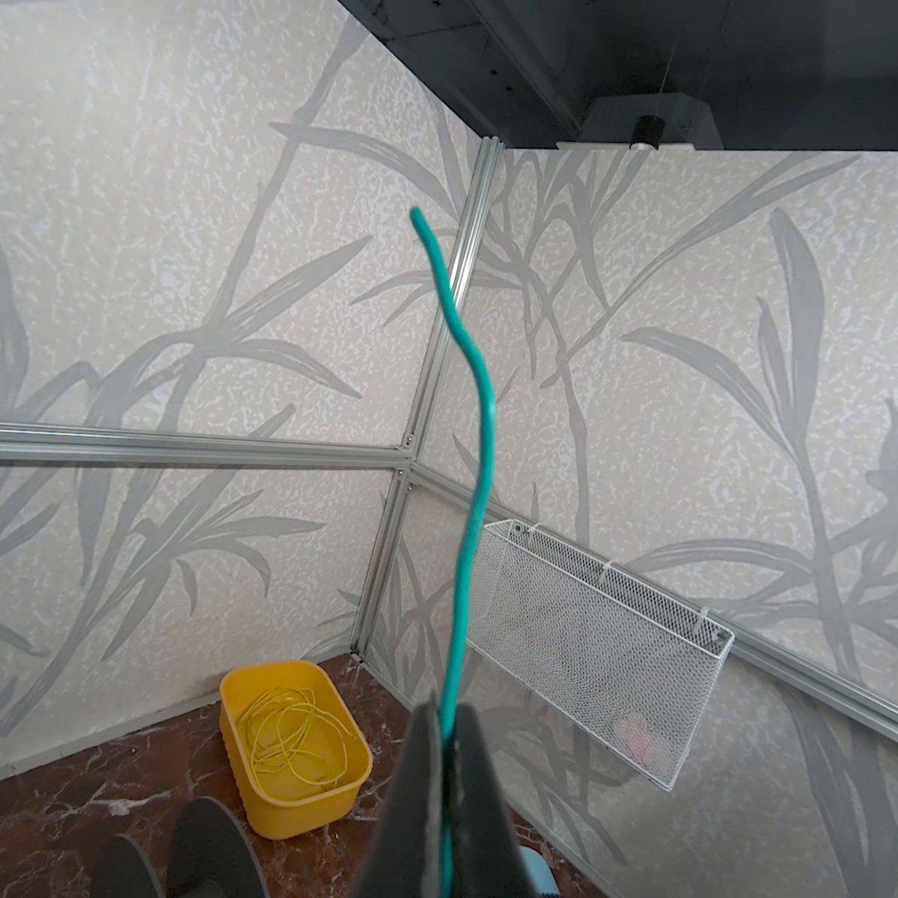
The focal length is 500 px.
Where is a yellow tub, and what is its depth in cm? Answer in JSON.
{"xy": [286, 809], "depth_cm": 58.9}
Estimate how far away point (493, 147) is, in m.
0.89
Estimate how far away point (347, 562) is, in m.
0.99
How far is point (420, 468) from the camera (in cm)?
97.5
